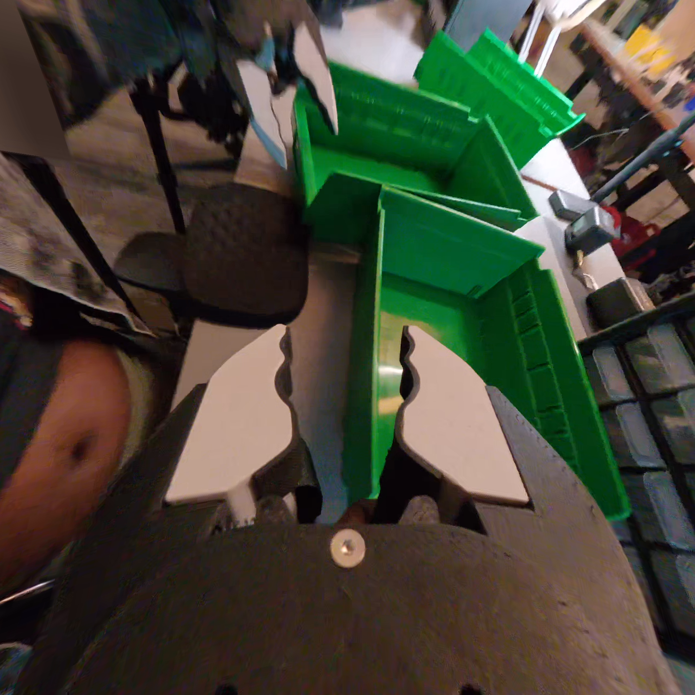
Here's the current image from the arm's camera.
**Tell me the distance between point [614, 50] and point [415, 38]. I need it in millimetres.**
Roughly 2182 millimetres.

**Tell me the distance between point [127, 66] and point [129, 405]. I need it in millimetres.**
Roughly 329 millimetres.

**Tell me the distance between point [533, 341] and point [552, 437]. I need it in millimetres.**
Roughly 103 millimetres.

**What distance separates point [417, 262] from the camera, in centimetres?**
Roughly 36.9 centimetres from the viewpoint.

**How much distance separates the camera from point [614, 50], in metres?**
Depth: 1.865 metres.

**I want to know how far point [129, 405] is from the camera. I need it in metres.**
Close to 0.261 metres.

